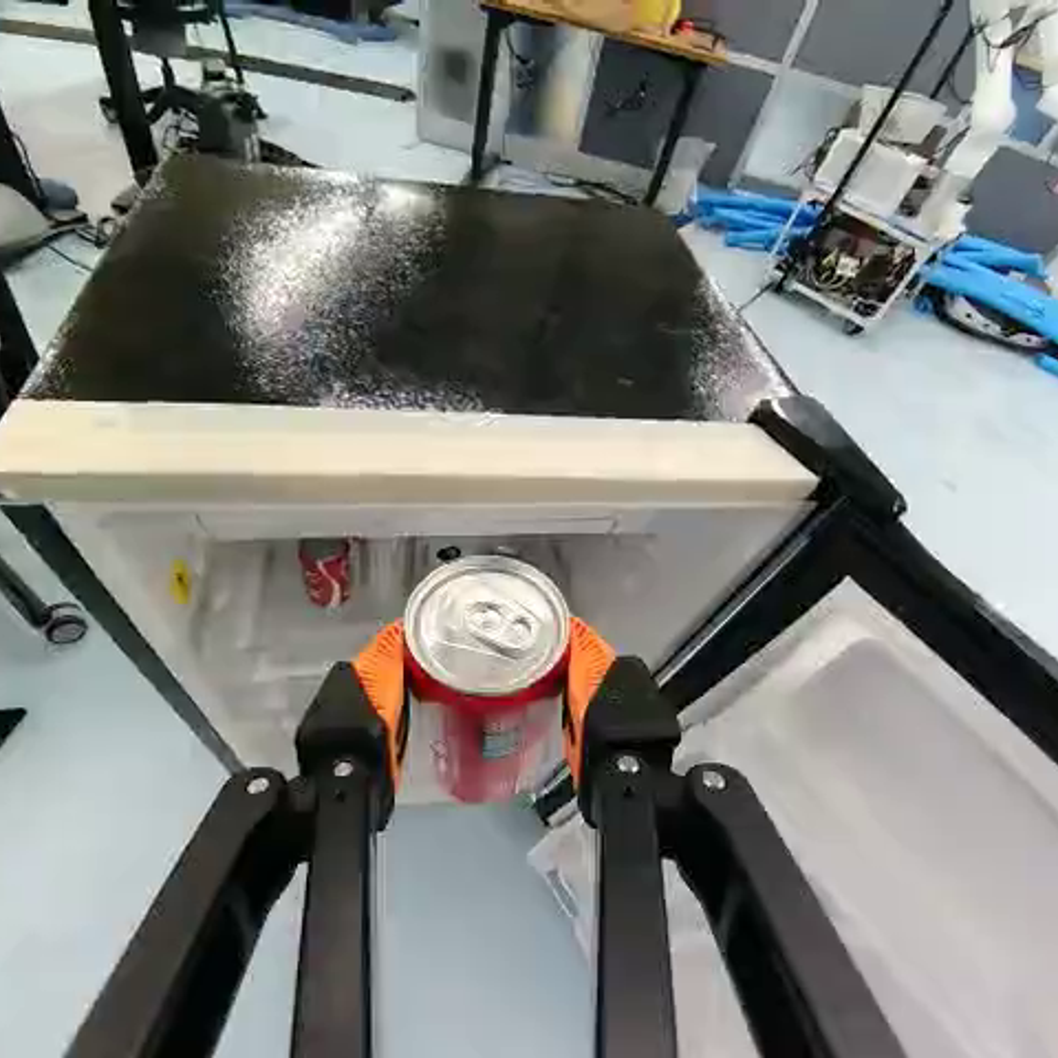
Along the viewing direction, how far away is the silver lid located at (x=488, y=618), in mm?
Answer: 176 mm
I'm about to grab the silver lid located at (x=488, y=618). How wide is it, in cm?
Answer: 5.3 cm
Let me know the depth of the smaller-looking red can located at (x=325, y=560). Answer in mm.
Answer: 579 mm
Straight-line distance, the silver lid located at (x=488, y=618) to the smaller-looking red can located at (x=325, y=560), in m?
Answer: 0.440 m
